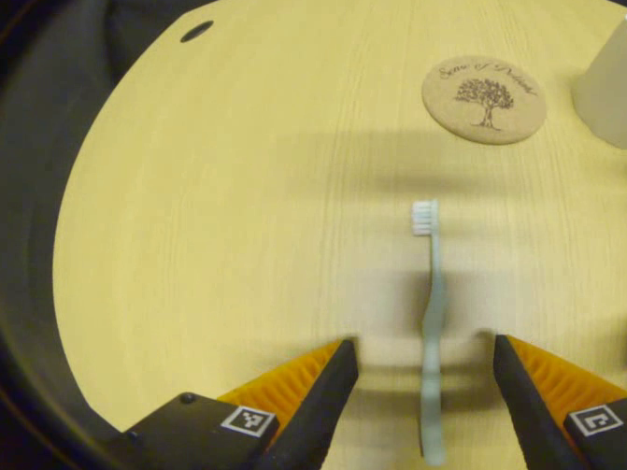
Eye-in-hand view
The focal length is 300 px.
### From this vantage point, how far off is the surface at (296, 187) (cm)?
Approximately 17.8 centimetres

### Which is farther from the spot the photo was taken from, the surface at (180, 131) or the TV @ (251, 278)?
Not in frame

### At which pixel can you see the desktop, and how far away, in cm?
(220, 206), 19.3 centimetres

